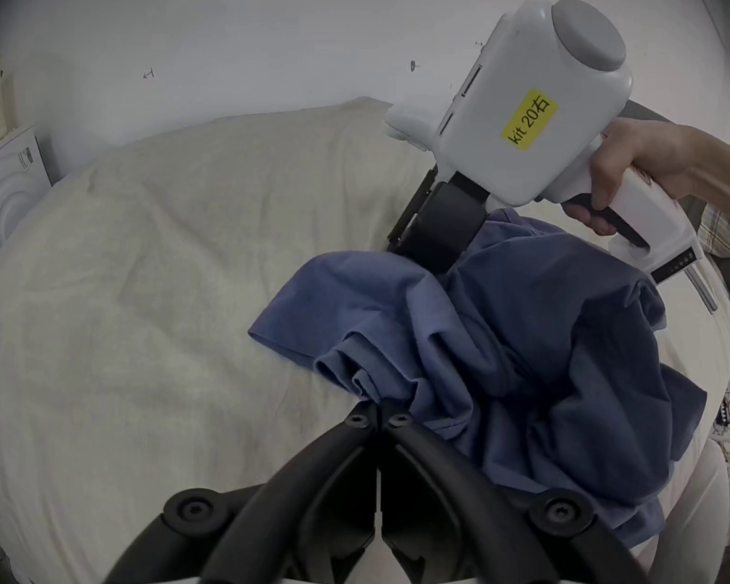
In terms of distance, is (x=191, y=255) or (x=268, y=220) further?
(x=268, y=220)

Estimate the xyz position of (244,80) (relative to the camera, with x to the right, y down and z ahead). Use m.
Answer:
(-0.424, -0.727, 0.653)

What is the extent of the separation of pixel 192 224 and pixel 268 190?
3.96 inches

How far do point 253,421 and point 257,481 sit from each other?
0.115 ft

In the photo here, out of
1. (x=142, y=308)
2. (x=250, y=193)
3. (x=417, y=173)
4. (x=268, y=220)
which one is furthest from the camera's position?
(x=417, y=173)

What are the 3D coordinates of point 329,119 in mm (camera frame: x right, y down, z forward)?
(-92, -429, 559)

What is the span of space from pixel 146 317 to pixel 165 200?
0.207m

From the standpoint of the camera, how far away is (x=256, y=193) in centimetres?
28.7

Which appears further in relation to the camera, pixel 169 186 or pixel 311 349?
pixel 169 186

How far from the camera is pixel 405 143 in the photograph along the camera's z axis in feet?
1.437

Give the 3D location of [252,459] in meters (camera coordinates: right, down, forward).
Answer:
(-0.062, 0.091, 0.117)

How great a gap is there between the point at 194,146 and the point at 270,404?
0.590m

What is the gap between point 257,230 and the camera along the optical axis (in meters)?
0.238

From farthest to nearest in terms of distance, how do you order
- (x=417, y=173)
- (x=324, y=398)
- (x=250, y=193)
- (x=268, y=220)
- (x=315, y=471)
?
(x=417, y=173) > (x=250, y=193) > (x=268, y=220) > (x=324, y=398) > (x=315, y=471)

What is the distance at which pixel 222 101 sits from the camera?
684 mm

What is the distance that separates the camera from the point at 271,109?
758 millimetres

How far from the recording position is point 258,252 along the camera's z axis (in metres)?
0.219

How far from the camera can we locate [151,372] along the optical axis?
139 mm

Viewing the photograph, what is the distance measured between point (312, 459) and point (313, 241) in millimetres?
193

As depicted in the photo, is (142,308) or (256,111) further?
(256,111)

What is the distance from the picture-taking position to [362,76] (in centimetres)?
73.6

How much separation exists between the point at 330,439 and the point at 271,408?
0.249 ft

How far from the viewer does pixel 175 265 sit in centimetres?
20.3
